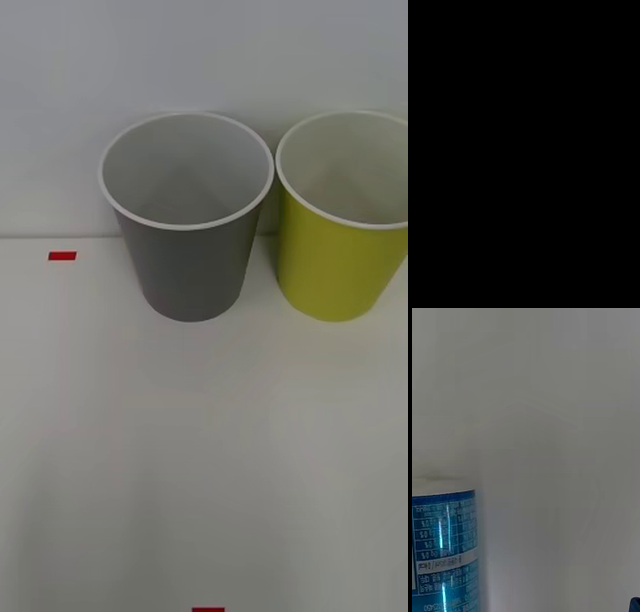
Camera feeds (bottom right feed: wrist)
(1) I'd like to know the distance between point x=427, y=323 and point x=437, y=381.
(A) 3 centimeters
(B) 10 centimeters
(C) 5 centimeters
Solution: (A)
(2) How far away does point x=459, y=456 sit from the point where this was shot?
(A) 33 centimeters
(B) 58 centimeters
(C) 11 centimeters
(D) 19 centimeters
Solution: (D)
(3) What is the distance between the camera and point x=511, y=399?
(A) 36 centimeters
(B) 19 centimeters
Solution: (B)
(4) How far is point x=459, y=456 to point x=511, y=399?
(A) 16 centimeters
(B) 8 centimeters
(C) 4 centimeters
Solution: (C)
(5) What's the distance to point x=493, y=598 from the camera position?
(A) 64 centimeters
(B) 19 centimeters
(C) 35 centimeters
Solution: (B)
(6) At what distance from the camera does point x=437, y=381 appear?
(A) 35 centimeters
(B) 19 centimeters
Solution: (B)
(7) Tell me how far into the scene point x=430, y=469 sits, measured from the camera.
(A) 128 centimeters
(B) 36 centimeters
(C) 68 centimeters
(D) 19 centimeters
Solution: (D)
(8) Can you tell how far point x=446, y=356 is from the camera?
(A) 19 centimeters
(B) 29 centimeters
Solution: (A)
